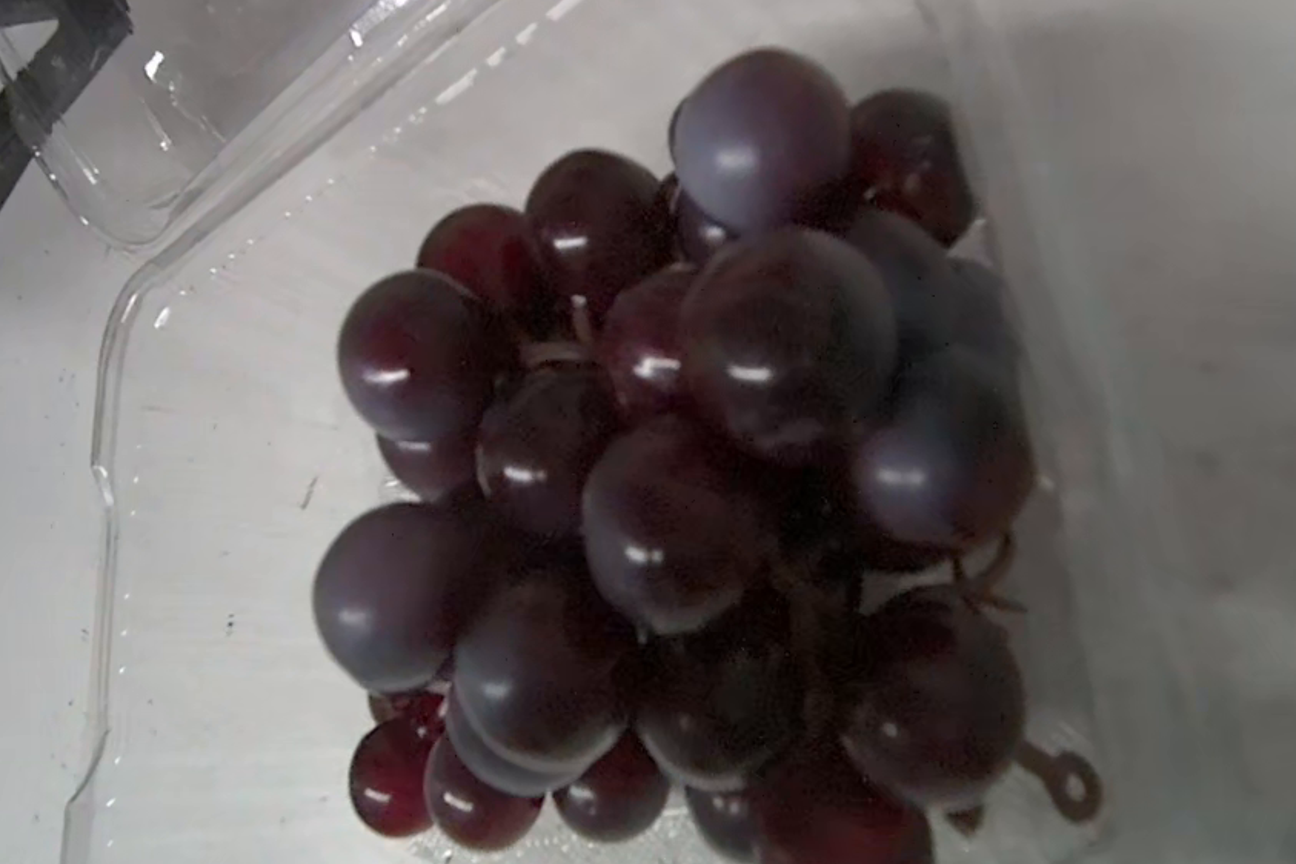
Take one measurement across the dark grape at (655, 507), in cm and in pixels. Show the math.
Physical size ≈ 2.0 cm
Edges: (610, 444), (728, 609)
Size in pixels = sqrt((728 - 610)^2 + (609 - 444)^2) = 203 px
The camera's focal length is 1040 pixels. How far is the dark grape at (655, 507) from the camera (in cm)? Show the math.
Depth = focal length * physical size / size in pixels = 1040 * 2.0 / 203 = 10.2 cm
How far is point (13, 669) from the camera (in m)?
0.332
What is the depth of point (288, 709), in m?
0.235
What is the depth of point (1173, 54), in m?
0.136
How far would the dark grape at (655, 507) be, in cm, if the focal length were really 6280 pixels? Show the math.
Depth = focal length * physical size / size in pixels = 6280 * 2.0 / 203 = 61.9 cm
